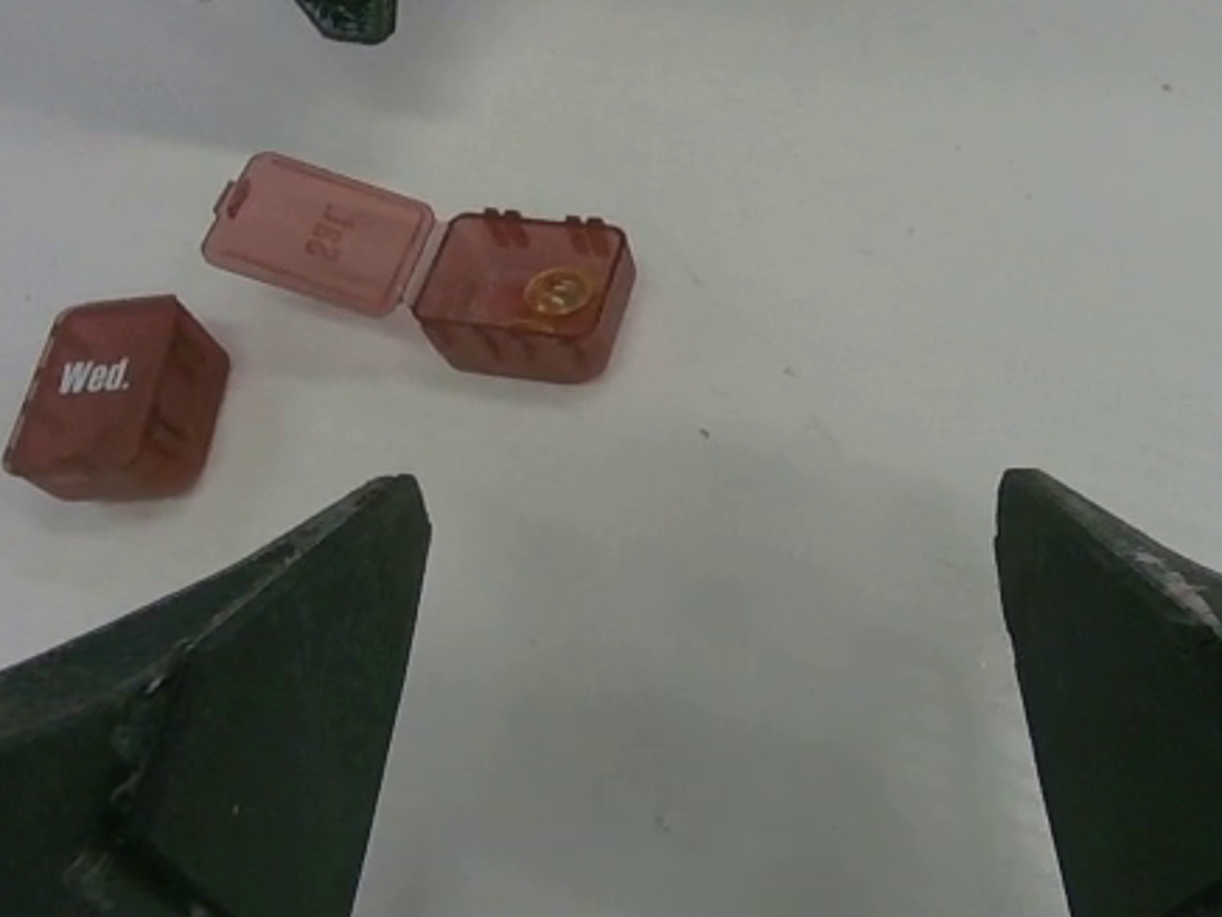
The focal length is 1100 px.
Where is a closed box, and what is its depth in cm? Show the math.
Pixel: (116, 399)
Endpoints: (88, 500), (166, 296)
Span in the image = √((166 - 88)² + (500 - 296)²) = 218 px
Physical span ≈ 4.2 cm
Distance = focal length · physical span / span in the image = 1100 · 4.2 / 218 = 21.2 cm
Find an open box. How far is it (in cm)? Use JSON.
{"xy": [531, 295], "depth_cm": 20.8}
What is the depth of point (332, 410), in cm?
22.5
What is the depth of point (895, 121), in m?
0.244
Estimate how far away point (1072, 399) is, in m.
0.202
